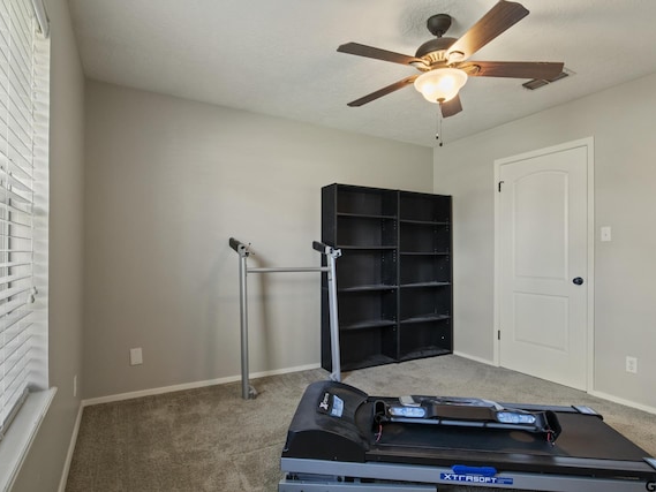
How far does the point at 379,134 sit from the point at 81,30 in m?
2.81

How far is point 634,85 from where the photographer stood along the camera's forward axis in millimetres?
2897

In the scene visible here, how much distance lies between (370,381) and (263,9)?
9.70ft

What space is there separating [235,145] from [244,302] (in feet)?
4.80

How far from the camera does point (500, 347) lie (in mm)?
3909

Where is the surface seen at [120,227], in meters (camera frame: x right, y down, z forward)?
(-1.65, -0.15, 3.08)

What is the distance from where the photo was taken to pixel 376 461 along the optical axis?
1.75 metres

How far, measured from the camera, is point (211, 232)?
343cm

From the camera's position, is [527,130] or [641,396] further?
[527,130]

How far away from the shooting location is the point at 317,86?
3062 millimetres

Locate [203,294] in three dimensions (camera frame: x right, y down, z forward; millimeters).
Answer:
(-1086, 424, 3376)

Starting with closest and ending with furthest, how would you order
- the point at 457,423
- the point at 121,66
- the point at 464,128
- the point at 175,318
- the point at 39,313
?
the point at 39,313
the point at 457,423
the point at 121,66
the point at 175,318
the point at 464,128

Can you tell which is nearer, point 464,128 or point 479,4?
point 479,4

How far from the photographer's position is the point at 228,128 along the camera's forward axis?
3.52 meters

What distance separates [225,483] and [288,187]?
101 inches

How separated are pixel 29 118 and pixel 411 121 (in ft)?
10.2

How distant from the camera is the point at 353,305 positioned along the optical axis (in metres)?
4.11

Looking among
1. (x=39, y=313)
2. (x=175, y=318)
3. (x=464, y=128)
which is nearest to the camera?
(x=39, y=313)

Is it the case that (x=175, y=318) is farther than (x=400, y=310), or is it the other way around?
(x=400, y=310)

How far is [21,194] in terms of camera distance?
5.03ft

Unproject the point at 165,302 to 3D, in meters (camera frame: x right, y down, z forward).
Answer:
(-1.35, 0.47, 3.23)

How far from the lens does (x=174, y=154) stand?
329 cm

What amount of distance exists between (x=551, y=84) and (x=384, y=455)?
2972mm
